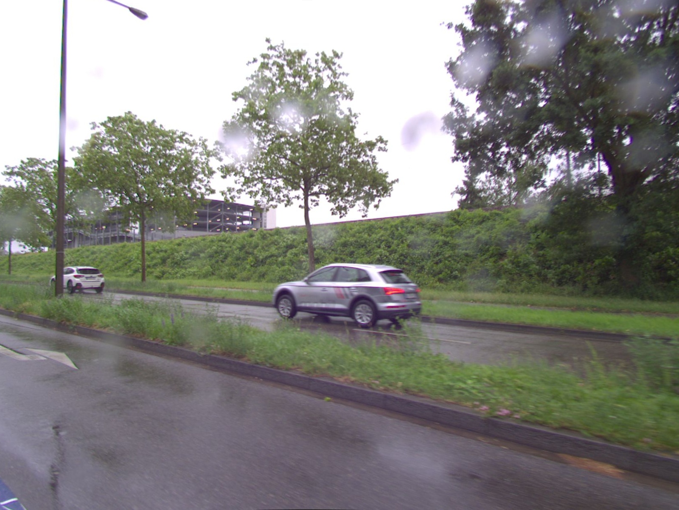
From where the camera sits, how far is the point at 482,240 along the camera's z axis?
2806 cm

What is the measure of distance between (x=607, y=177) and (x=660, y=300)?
20.2 ft

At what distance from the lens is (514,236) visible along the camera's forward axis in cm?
2810

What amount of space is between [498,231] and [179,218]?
804 inches

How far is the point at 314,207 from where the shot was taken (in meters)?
21.5

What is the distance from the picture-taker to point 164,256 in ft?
170

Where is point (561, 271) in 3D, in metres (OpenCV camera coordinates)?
(11.79, 0.85, 23.48)

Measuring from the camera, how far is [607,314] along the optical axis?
521 inches

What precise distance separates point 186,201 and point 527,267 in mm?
21165

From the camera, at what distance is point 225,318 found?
337 inches

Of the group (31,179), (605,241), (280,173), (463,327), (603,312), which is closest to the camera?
(463,327)

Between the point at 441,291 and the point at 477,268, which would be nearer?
the point at 441,291

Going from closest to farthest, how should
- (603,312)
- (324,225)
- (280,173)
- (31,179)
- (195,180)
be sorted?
(603,312)
(280,173)
(195,180)
(31,179)
(324,225)

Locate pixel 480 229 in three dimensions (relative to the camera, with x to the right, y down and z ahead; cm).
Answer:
(962, -169, 2983)

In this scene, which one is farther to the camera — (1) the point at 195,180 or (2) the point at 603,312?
(1) the point at 195,180

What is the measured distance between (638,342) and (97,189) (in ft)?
88.4

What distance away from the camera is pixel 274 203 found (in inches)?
820

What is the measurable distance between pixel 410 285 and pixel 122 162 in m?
21.1

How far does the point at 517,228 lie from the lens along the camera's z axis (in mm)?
28748

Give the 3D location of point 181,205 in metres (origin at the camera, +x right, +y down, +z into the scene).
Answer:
(-9.31, -2.85, 24.37)

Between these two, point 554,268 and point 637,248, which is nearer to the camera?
point 637,248

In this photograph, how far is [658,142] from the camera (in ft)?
47.7

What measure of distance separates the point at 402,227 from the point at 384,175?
1697cm
